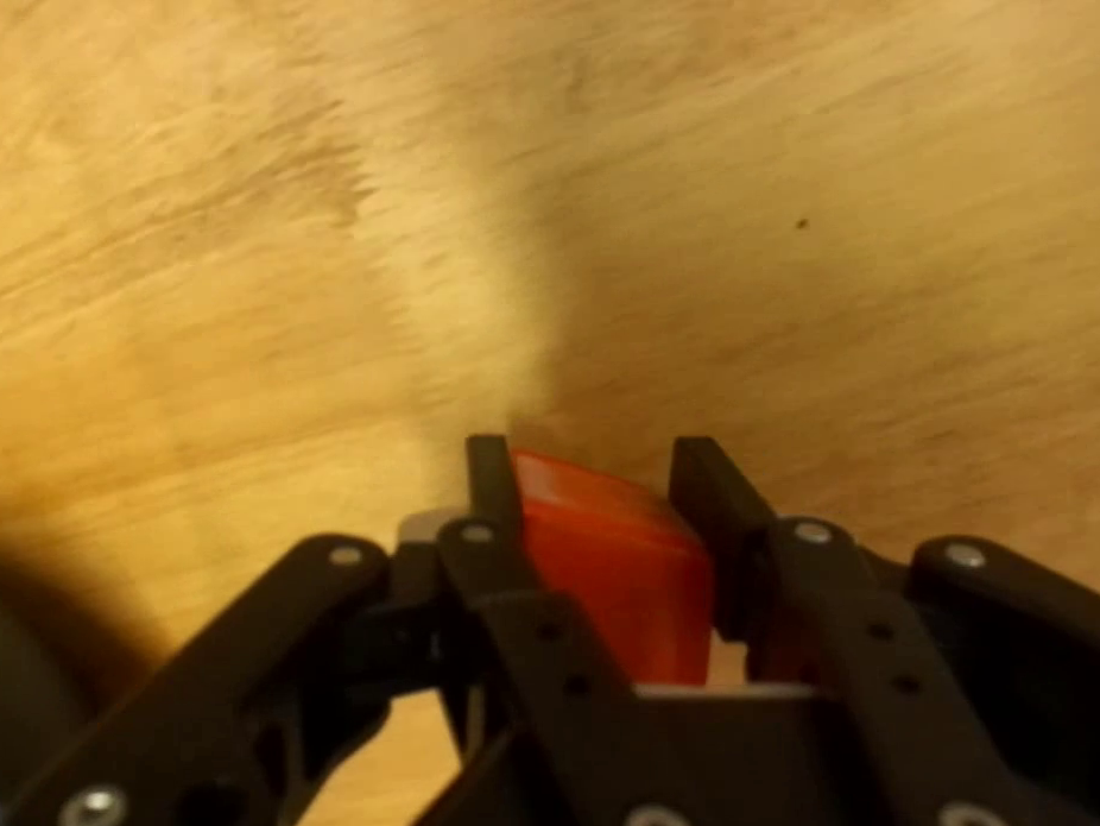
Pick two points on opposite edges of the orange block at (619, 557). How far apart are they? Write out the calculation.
True size ≈ 5.2 cm
Endpoints: (527, 451), (708, 659)
Apparent size = √((708 − 527)² + (659 − 451)²) = 276 px
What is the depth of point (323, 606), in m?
0.107
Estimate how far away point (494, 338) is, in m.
0.189
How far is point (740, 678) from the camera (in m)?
0.194
